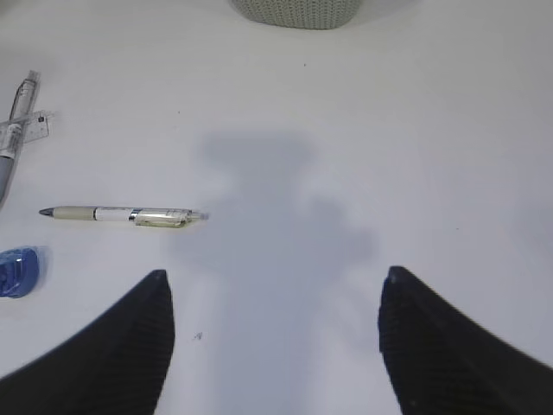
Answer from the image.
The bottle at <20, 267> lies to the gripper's left.
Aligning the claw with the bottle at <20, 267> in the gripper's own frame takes 20.9 cm left and 13.3 cm down.
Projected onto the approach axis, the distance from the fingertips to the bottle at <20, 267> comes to 20.6 cm.
